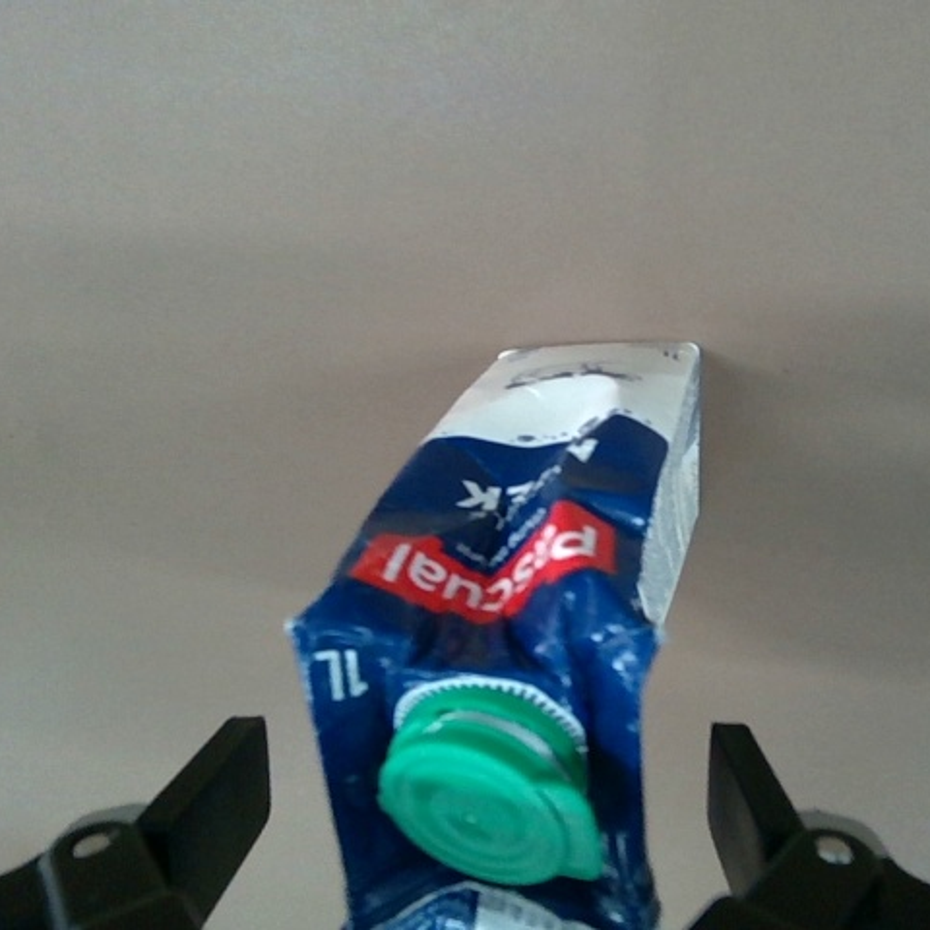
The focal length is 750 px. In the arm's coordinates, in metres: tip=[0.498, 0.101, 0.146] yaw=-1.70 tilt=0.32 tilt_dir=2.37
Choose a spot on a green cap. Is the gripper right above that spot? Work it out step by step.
Green cap: pixel (483, 785)
Spot straight below the gripper: (495, 740)
Offset right in the image: about 0.011 m
Offset up in the image: about 0.034 m (measured parallel to the ground, though from here the point appears below the landing spot)
Image right, in the arm's axes = (cos(yaw), sin(yaw)) = (cos(-1.70), sin(-1.70)) = (-0.129, -0.992)
Image up, in the arm's axes = (-sin(yaw), cos(yaw)) = (0.992, -0.129)
Move = offset right * image right + offset up * image up = 0.011 * (-0.129, -0.992) + 0.034 * (0.992, -0.129) = (0.032, -0.015) m
Goal = tip + move = (0.498, 0.101) + (0.032, -0.015) = (0.530, 0.086) m
Length of the move = sqrt(0.032^2 + (-0.015)^2) = 0.035 m
Lined up (within 0.02 m)? 0.035 >= 0.02, so no
